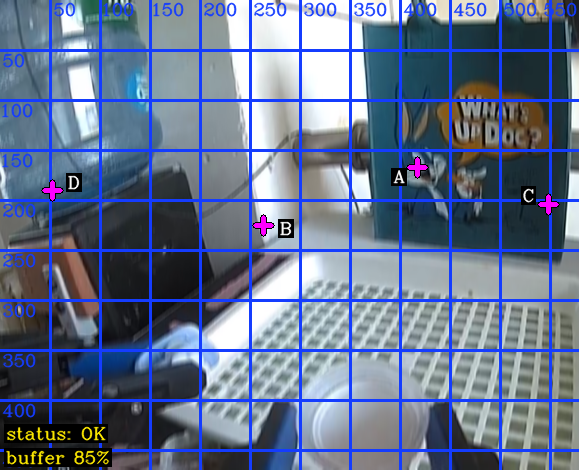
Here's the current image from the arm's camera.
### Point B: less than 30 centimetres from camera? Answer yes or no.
no

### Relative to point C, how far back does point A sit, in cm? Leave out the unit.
9.3

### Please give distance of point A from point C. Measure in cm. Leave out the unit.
16.8

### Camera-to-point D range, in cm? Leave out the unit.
44.2

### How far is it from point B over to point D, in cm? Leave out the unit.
31.5

